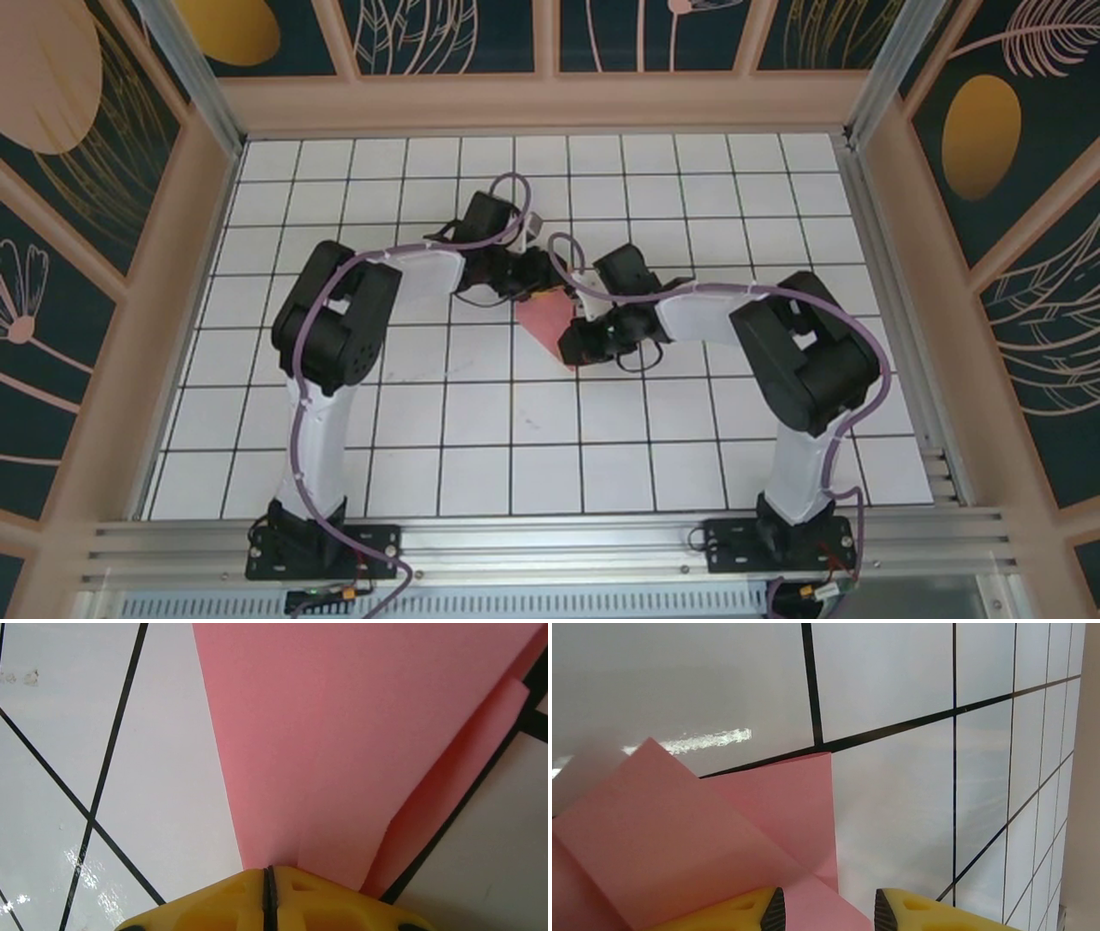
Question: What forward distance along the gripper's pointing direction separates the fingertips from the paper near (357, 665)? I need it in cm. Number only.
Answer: 0.8

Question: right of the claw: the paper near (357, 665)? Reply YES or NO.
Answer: YES

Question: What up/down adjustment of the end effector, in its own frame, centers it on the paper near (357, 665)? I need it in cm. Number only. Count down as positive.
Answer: -5.5

